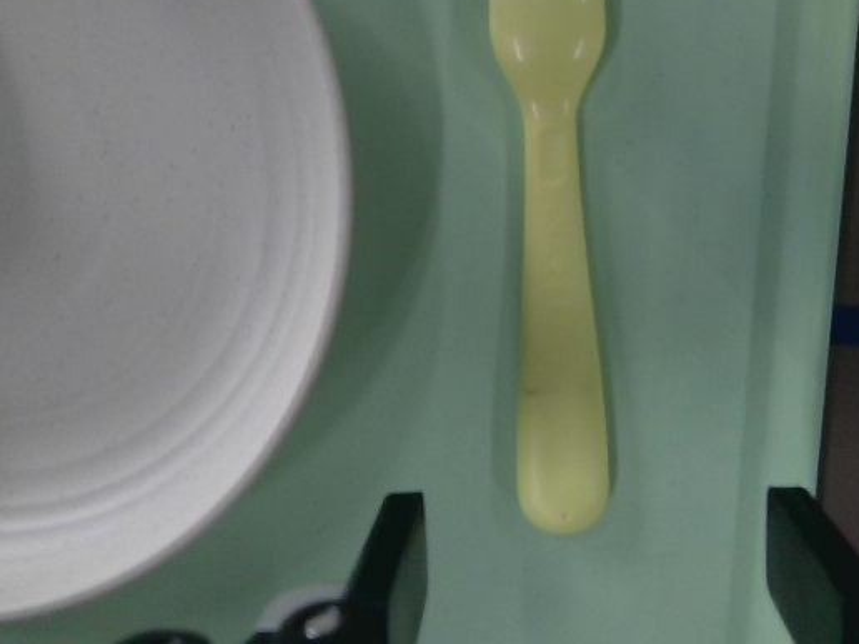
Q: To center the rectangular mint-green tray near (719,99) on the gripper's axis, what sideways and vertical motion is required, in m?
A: Move the gripper 0.029 metres to the right and 0.089 metres up.
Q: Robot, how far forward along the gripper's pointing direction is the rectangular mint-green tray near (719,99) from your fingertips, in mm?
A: 23 millimetres more.
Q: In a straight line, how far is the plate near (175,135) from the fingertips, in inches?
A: My estimate: 4.9 inches.
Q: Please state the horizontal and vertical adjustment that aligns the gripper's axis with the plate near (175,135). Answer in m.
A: To line the gripper up with the plate near (175,135) in its own frame, it should move 0.092 metres to the left and 0.081 metres up.
